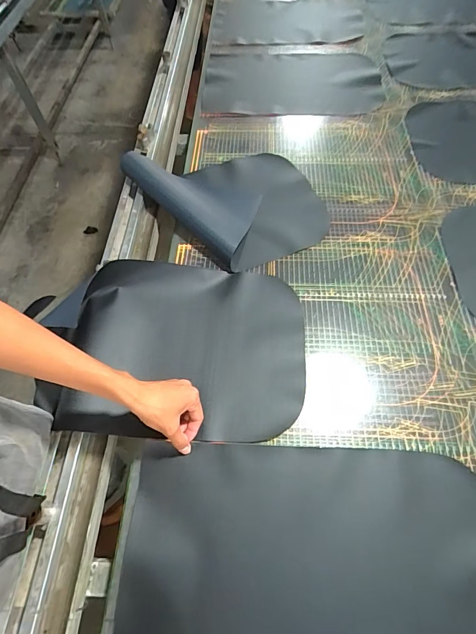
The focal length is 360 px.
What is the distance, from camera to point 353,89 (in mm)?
1090

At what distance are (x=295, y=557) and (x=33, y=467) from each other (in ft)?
1.20

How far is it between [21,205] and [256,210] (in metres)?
1.59

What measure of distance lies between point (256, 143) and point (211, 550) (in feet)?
2.90

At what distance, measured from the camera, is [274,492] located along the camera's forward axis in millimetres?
523

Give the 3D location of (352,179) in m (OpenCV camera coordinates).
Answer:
(0.278, -0.334, 0.864)

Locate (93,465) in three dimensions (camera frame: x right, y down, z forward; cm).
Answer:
(-21.9, 22.5, 54.2)

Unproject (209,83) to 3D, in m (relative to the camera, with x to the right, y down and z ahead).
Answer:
(-0.086, -0.707, 1.080)

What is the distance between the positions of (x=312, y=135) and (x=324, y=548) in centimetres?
94.8

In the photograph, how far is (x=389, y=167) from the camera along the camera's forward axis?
89.6cm

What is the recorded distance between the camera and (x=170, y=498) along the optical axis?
52.3cm

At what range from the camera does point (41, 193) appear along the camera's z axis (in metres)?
1.90

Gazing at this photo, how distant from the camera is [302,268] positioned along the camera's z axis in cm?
72.1

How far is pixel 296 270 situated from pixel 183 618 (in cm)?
57.5

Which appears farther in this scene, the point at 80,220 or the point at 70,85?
the point at 70,85

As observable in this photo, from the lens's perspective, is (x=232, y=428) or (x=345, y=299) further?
(x=345, y=299)

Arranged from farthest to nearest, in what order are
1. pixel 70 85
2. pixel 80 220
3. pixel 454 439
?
1. pixel 70 85
2. pixel 80 220
3. pixel 454 439

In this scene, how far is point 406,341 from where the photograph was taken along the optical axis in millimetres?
637

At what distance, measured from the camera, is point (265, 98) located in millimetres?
1080

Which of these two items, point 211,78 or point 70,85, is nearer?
point 211,78

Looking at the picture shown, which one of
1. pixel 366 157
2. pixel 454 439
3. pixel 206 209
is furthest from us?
pixel 366 157

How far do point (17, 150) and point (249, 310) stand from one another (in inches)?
78.57

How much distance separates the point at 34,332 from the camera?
40.5cm
